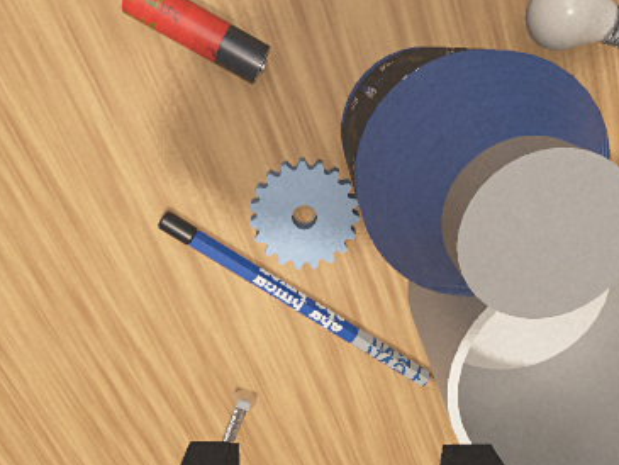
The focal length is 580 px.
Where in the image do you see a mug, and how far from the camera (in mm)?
[594, 375], 225 mm

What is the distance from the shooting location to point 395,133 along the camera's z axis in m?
0.128

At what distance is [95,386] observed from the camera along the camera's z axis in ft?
0.851

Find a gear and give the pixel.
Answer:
[312,194]

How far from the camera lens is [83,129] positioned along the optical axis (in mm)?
225

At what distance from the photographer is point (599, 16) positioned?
194 millimetres

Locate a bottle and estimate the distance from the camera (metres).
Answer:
[501,202], 0.097 metres

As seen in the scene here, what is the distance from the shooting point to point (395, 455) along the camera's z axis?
0.888 ft

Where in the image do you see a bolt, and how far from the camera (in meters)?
(238, 413), 0.255 meters

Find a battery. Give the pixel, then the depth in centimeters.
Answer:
[194, 28], 20.1 centimeters

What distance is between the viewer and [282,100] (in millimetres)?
222

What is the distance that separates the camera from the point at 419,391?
0.260 metres

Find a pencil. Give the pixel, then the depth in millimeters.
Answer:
(294, 299), 237 millimeters

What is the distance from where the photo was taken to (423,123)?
12.3 centimetres
